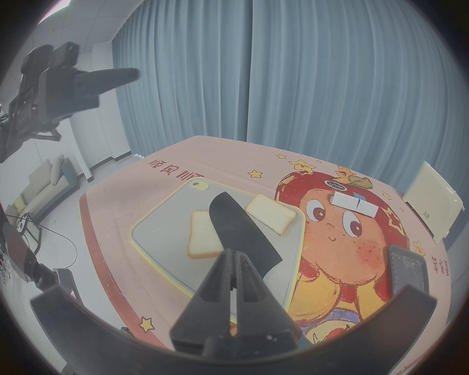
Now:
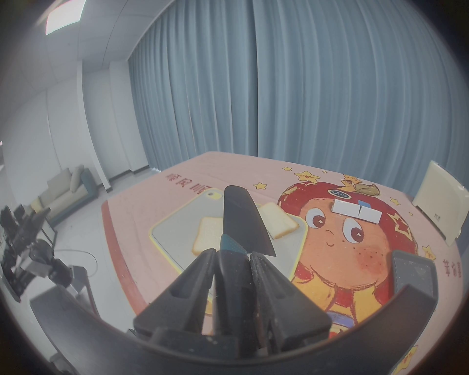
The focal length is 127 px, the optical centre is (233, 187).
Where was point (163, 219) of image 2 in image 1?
[148, 214]
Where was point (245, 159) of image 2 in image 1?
[235, 145]
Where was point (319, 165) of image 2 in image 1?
[309, 154]
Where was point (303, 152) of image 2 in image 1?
[293, 139]
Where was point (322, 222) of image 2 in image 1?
[323, 215]
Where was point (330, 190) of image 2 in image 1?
[326, 181]
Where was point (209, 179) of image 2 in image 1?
[198, 165]
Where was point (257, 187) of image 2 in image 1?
[251, 176]
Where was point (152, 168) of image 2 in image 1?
[135, 154]
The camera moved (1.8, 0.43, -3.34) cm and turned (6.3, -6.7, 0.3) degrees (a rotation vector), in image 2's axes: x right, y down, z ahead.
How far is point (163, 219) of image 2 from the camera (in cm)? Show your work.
Match in image 1: (148, 214)
Lens distortion: too large to triangulate
Depth by eye: about 25.3 cm
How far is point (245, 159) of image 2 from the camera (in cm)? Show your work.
Match in image 1: (235, 145)
Lens distortion: small
With the camera's turn undone = (235, 145) rotated by (-6.3, 6.7, -0.3) degrees = (250, 160)
Parallax in x = 250 - 245 = 5 px, too small to triangulate
Depth by eye: about 54.2 cm
